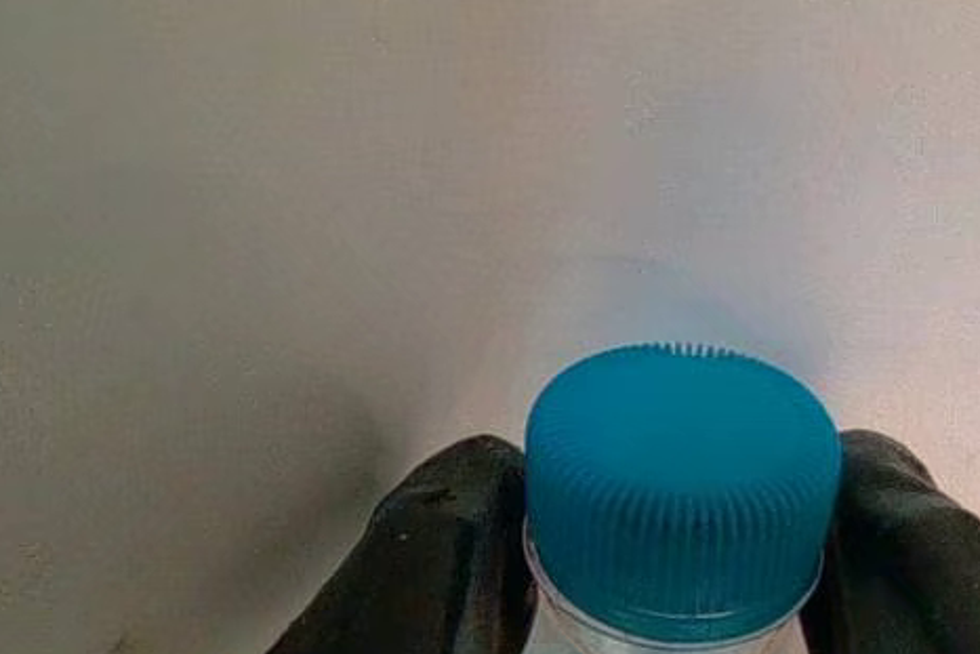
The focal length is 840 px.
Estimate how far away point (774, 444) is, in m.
0.079
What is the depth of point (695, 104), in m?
0.087
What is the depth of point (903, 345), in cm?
10.6
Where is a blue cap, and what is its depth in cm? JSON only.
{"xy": [684, 486], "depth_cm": 7.5}
